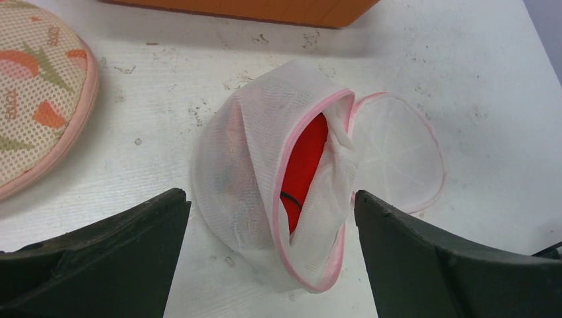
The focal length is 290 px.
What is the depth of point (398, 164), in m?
0.368
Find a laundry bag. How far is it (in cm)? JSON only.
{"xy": [276, 163], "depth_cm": 18.5}
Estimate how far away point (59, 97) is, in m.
0.215
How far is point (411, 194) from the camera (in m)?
0.362
